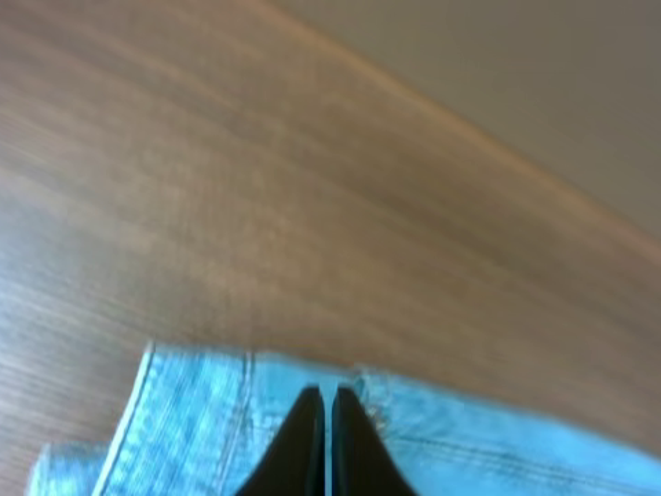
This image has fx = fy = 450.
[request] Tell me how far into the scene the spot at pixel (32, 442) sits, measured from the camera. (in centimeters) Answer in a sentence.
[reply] From where the picture was taken, the spot at pixel (32, 442) is about 16.7 centimeters away.
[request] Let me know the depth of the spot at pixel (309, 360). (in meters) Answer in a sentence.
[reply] The spot at pixel (309, 360) lies at roughly 0.216 meters from the camera.
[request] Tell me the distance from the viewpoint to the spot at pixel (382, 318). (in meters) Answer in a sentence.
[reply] Along the camera's viewing axis, the spot at pixel (382, 318) is 0.239 meters out.
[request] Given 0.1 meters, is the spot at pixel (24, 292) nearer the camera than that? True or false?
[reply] False.
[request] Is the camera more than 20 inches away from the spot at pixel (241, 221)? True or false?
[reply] False.
